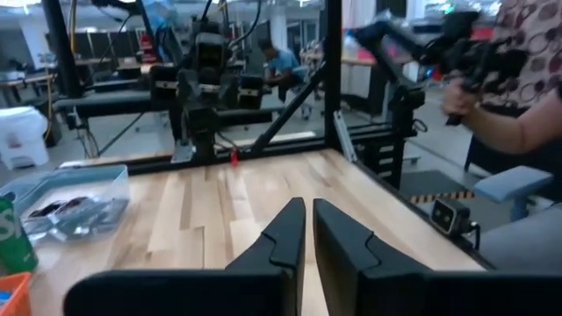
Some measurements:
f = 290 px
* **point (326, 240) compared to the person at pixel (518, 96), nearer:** point (326, 240)
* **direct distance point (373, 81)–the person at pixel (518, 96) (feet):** 6
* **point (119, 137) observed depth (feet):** 12
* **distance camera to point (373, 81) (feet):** 12
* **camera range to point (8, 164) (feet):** 10
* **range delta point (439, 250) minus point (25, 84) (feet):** -10
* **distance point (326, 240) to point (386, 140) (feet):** 3
